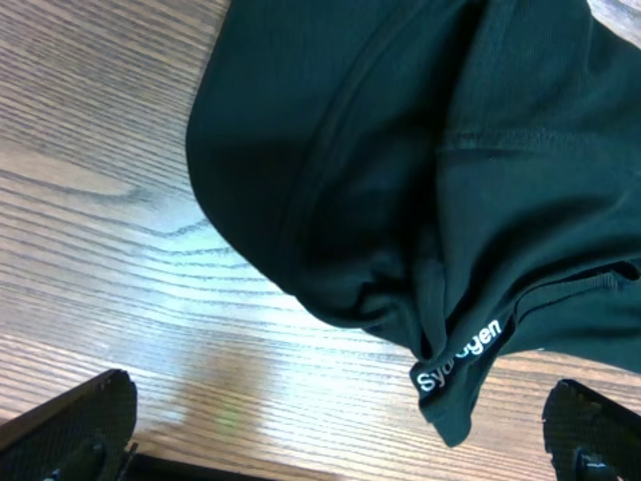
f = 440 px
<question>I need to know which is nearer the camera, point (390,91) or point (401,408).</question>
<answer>Point (390,91) is nearer the lens.</answer>
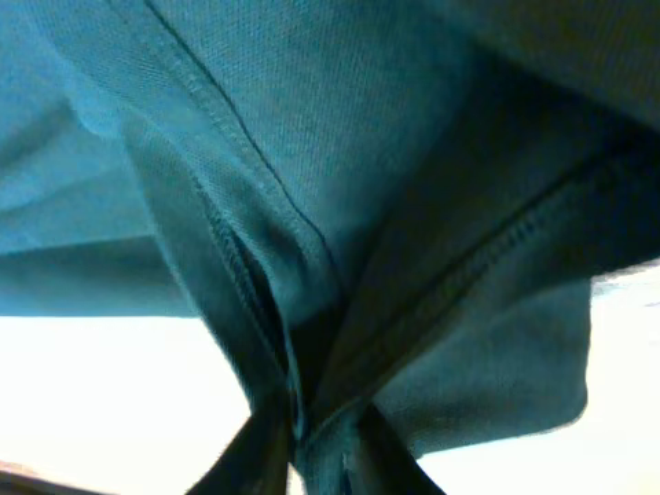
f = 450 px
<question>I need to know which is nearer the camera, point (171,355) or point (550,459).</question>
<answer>Point (550,459) is nearer the lens.</answer>
